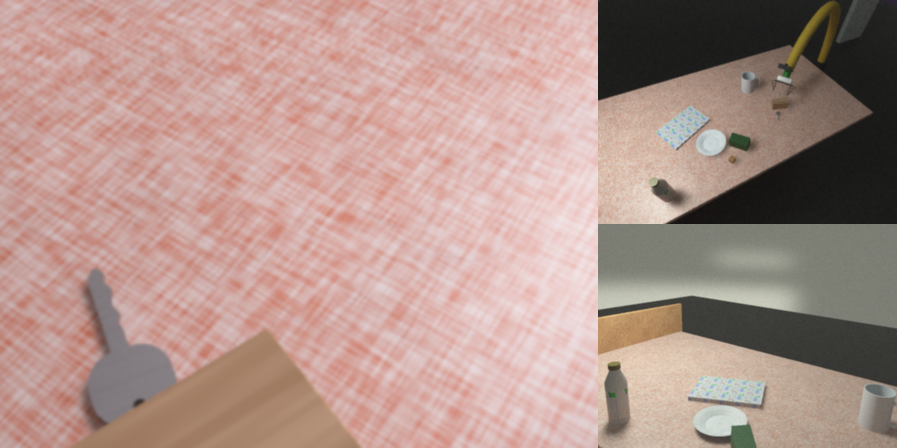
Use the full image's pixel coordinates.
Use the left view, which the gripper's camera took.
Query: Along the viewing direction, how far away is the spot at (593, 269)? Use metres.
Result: Looks like 0.257 m.
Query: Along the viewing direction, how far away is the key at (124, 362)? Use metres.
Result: Looks like 0.229 m.
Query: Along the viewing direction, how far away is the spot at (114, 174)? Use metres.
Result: Looks like 0.280 m.
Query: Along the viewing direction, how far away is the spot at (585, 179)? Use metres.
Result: Looks like 0.282 m.
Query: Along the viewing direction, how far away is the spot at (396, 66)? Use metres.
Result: Looks like 0.317 m.
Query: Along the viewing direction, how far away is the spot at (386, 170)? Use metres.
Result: Looks like 0.283 m.
